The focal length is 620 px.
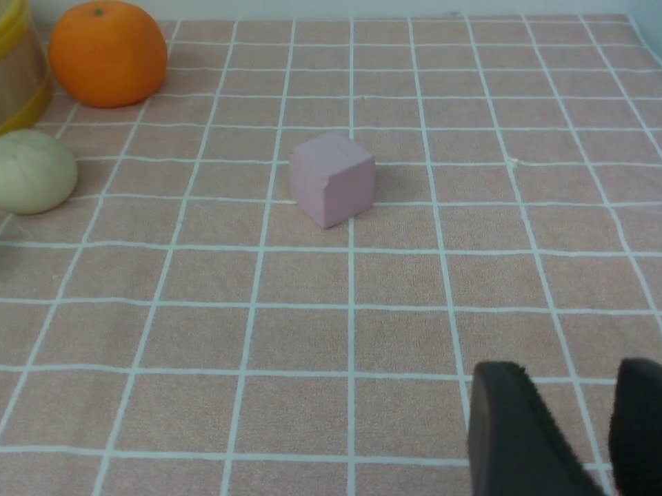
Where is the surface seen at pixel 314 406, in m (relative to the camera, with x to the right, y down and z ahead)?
(-0.006, 0.061, 0.240)

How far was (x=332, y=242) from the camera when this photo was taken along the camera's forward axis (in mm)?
310

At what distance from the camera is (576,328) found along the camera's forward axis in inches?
10.68

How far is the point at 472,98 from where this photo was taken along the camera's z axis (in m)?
0.41

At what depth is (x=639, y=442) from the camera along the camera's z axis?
11.2 centimetres

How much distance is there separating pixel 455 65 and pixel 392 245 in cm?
19.8

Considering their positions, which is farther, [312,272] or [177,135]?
[177,135]

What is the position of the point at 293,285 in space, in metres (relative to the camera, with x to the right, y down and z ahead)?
(-0.017, 0.017, 0.287)

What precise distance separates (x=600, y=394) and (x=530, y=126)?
19.5 centimetres

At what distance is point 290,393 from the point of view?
9.63 inches

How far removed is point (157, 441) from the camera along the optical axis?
228 mm

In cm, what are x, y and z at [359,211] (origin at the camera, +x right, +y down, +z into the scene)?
(1.5, -1.9, 32.2)

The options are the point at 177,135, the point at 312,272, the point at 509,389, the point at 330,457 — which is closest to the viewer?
the point at 509,389

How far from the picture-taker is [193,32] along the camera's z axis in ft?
1.60

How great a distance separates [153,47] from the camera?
38.8 centimetres

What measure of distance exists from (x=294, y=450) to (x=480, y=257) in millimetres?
134

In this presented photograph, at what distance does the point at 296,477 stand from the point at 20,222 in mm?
201

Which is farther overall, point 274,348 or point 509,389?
point 274,348

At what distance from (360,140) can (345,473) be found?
215mm

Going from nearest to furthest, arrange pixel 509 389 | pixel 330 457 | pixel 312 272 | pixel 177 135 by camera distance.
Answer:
pixel 509 389 < pixel 330 457 < pixel 312 272 < pixel 177 135

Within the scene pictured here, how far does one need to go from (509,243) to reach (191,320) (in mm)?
157

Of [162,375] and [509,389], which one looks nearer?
[509,389]

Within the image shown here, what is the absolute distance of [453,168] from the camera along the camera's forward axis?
35.7cm
